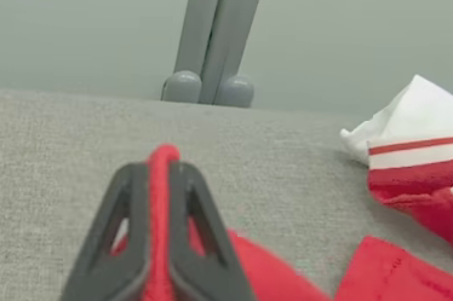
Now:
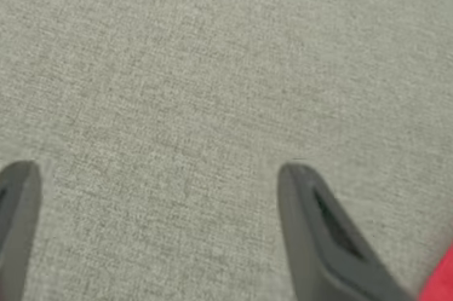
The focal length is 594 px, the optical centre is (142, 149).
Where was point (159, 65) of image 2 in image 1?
out of view
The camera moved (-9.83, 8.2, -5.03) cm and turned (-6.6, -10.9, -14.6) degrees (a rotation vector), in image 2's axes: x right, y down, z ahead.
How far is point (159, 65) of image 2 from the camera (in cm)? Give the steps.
Same point in image 1: out of view, so can't triangulate
Estimated depth ≈ 22.7 cm
